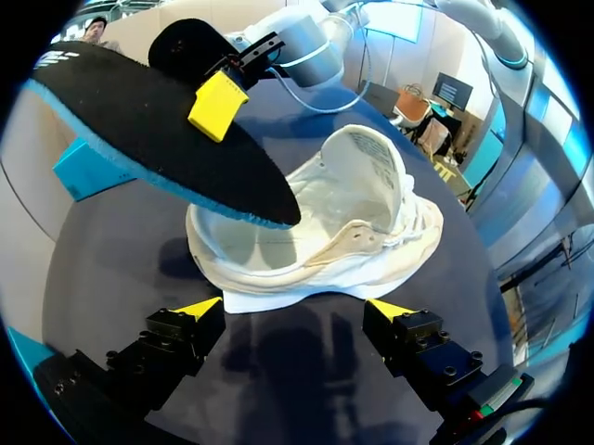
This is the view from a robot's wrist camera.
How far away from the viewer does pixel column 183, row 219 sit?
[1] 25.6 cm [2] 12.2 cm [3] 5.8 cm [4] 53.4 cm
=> [1] 25.6 cm
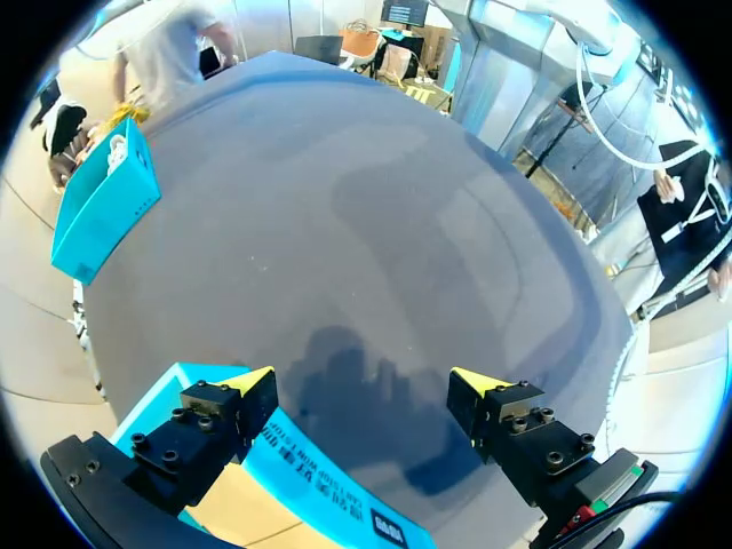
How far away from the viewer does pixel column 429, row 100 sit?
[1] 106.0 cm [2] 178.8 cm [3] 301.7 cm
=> [2] 178.8 cm
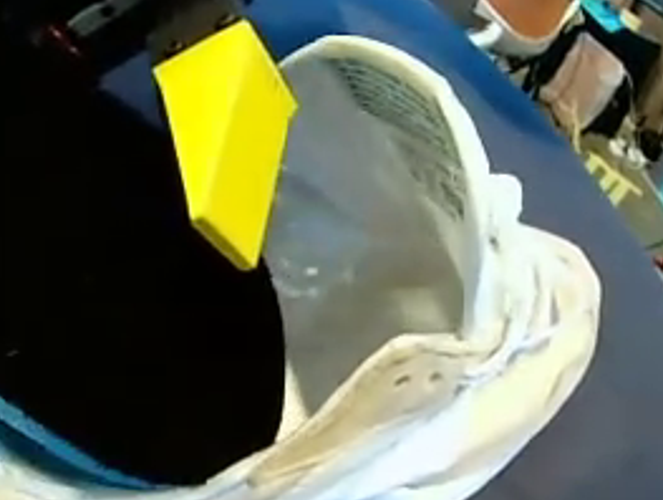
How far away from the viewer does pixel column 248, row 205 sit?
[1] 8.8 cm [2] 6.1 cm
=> [1] 8.8 cm
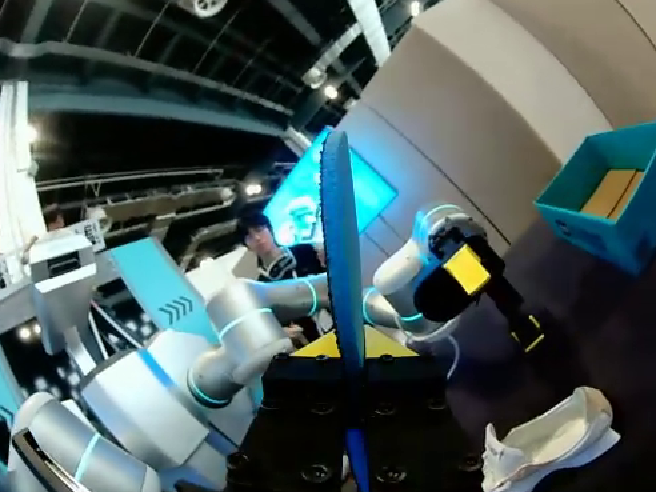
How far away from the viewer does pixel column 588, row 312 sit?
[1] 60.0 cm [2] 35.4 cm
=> [2] 35.4 cm
